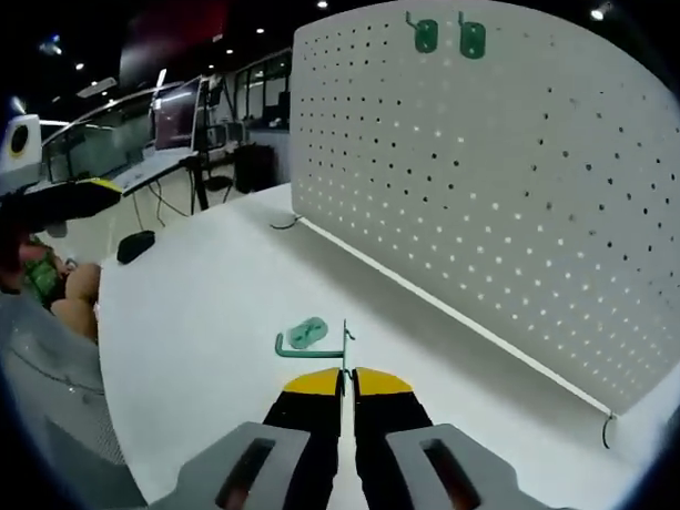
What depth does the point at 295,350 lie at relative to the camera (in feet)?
0.751

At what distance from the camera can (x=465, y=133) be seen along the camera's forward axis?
18.0cm

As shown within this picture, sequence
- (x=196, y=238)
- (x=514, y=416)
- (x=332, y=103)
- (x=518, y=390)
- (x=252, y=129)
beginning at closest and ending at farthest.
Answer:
(x=514, y=416) < (x=518, y=390) < (x=332, y=103) < (x=196, y=238) < (x=252, y=129)

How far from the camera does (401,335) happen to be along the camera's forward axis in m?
0.250

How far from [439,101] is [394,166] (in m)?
0.098

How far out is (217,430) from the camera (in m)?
0.146

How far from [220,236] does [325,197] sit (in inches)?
8.35

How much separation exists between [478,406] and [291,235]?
0.381m

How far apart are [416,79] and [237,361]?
0.350m

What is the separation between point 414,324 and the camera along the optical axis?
26.4cm

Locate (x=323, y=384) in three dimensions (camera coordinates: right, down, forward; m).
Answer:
(-0.007, 0.053, 0.086)

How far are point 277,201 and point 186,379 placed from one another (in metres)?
0.435

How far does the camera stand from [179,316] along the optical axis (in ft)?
0.806

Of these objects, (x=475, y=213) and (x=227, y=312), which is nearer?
(x=475, y=213)

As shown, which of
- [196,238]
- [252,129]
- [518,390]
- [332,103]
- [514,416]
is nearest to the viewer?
[514,416]

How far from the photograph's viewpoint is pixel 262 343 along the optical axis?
0.234 metres

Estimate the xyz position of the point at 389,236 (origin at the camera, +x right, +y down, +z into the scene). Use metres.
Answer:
(0.066, -0.024, 0.307)

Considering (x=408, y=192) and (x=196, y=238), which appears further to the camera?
(x=196, y=238)

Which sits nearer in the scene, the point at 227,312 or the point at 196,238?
the point at 227,312

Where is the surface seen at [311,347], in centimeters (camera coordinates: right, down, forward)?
(-3.1, 9.8, 23.4)

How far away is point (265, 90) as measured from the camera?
4.182 m

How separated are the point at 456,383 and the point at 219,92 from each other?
10.868ft

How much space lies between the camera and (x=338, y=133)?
0.296 metres
